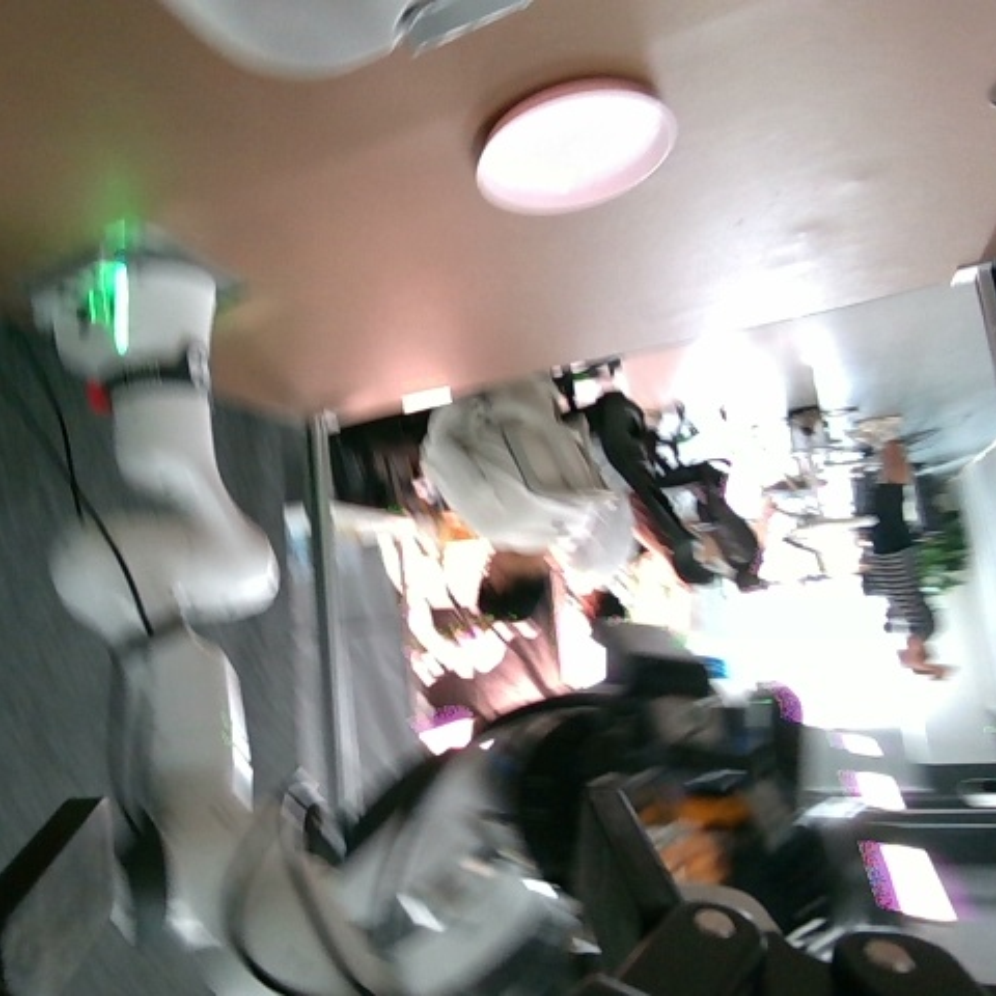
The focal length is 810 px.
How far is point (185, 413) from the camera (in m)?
0.875
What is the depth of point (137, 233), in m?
0.850
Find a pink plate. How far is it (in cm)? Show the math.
Location: (575, 146)
Edges: (476, 165), (676, 125)
Size in pixels = √((676 - 476)² + (165 - 125)²) = 204 px
Actual size ≈ 18.9 cm
Depth = focal length · actual size / size in pixels = 810 · 18.9 / 204 = 75.0 cm
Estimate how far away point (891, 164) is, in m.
0.872
